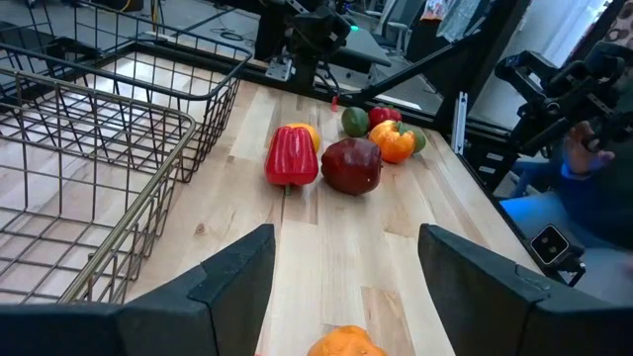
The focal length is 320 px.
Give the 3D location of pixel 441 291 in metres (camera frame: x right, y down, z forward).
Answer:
(0.035, 0.031, 0.091)

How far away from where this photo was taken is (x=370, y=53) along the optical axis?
1.123 m

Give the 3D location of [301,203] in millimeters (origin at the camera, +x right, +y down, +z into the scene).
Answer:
(-23, 28, 399)

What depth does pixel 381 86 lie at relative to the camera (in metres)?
0.743

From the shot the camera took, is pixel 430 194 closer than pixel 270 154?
No

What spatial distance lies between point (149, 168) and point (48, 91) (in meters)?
0.213

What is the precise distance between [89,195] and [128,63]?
0.358 metres

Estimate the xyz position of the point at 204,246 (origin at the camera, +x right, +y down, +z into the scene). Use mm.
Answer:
(-110, 63, 304)

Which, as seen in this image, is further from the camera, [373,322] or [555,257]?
[555,257]

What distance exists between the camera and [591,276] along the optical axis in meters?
0.441

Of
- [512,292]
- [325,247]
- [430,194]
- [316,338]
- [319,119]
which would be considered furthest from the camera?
[319,119]

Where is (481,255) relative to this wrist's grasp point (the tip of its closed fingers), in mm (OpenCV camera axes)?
(30, 0, -30)

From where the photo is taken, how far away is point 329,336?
0.226m

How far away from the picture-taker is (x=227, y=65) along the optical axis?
69.2cm

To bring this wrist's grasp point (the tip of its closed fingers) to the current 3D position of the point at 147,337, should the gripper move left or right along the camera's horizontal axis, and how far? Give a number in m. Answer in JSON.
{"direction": "left", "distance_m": 0.032}

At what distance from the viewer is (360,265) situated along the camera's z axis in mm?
344

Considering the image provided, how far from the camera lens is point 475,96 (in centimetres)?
74.6

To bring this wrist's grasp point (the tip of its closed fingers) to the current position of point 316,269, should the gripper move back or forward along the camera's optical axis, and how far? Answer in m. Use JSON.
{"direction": "forward", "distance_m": 0.212}

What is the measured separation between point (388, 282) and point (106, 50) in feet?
2.044

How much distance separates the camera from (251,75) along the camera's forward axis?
2.217 ft

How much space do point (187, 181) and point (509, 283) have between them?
35.8 cm

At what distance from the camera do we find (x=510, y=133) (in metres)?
0.835

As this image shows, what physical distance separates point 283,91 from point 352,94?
16.7 cm

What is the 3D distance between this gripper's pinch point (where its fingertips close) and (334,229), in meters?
0.271

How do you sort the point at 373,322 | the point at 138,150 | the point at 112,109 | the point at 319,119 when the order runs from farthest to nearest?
the point at 319,119 > the point at 112,109 > the point at 138,150 > the point at 373,322

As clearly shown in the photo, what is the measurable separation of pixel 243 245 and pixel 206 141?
1.241 ft

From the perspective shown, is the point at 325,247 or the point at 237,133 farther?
the point at 237,133
